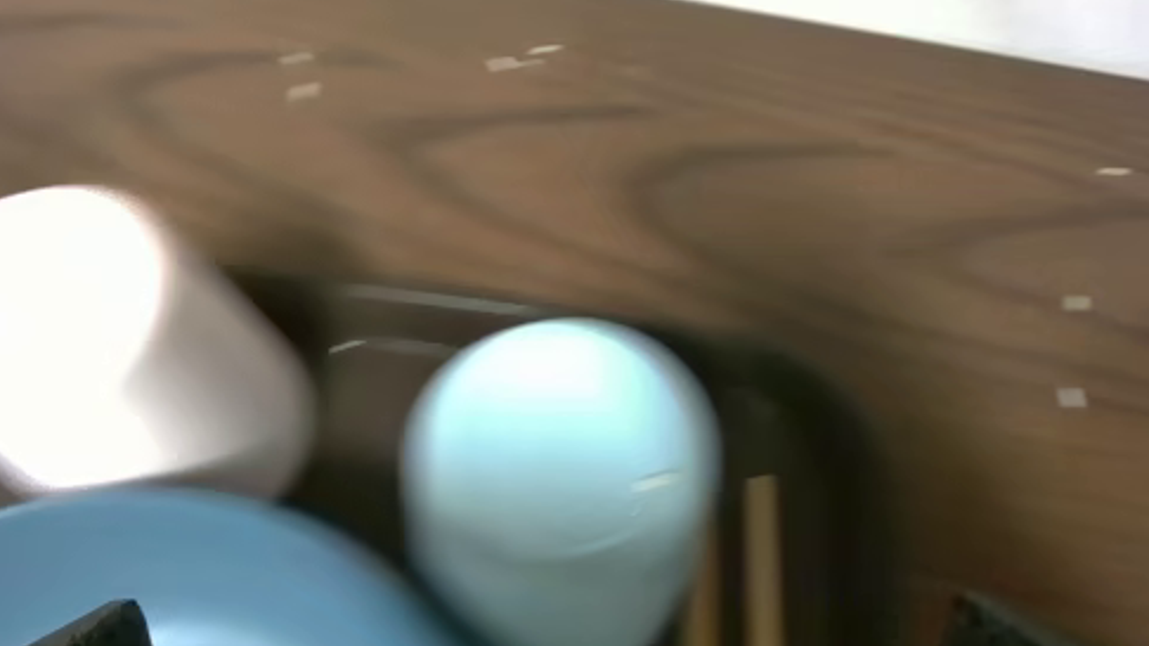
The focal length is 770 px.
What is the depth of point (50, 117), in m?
0.297
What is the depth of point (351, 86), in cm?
30.7
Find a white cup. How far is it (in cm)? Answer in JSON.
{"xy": [74, 349], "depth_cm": 15.7}
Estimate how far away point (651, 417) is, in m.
0.151
